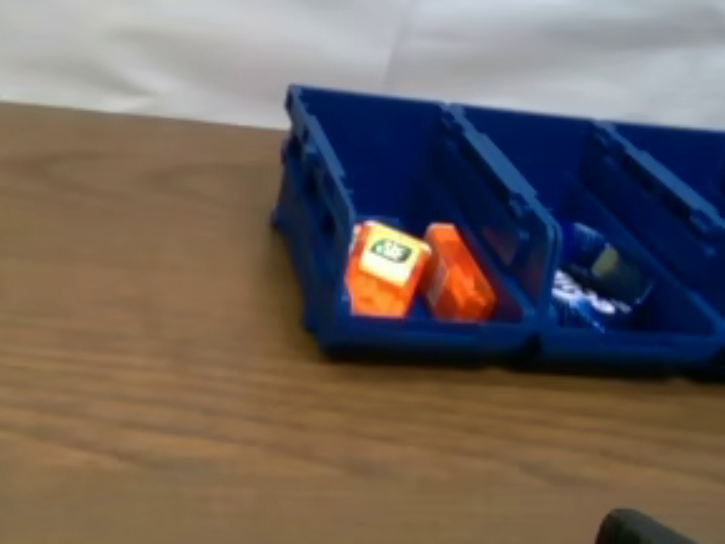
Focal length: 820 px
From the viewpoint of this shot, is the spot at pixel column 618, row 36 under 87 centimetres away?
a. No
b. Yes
b.
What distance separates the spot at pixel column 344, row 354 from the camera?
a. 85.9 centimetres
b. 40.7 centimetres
b.
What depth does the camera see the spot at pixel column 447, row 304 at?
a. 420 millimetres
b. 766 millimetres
a.
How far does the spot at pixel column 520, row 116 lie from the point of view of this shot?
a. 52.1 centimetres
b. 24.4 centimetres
a.
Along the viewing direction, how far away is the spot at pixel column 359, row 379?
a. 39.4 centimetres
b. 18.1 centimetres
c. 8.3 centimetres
a.
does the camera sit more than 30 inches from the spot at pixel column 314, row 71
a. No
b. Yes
a.
